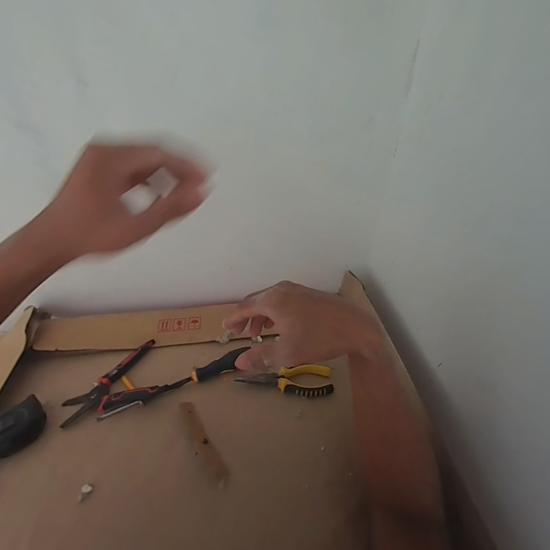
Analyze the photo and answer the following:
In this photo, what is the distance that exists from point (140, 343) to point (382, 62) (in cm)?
61.7

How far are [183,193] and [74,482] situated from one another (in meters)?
0.405

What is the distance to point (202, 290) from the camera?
0.614m

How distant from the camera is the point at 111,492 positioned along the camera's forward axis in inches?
14.08

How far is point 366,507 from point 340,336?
9.33 inches

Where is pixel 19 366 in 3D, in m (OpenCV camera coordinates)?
(-0.433, 0.155, 0.477)

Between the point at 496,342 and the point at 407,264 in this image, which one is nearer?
the point at 496,342

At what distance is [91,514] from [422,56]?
0.724 metres

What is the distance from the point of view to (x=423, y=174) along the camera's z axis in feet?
1.475

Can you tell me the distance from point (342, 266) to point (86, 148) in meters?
0.487

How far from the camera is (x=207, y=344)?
54.3 centimetres

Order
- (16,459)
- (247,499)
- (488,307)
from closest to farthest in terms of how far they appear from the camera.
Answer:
1. (488,307)
2. (247,499)
3. (16,459)

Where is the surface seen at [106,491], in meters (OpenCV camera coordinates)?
(-0.214, 0.274, 0.358)

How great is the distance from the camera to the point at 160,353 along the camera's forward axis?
1.756 feet

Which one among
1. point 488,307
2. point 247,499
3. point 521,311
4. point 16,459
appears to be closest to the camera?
point 521,311

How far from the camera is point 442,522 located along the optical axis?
276 millimetres

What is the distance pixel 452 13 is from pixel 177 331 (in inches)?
24.87

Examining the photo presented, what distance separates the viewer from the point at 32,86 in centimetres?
38.4

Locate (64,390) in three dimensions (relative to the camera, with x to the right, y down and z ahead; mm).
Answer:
(-352, 193, 472)

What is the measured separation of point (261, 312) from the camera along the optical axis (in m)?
0.265

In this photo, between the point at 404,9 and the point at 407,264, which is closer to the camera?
the point at 404,9

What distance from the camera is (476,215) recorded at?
0.377 meters

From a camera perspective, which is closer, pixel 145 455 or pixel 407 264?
pixel 145 455
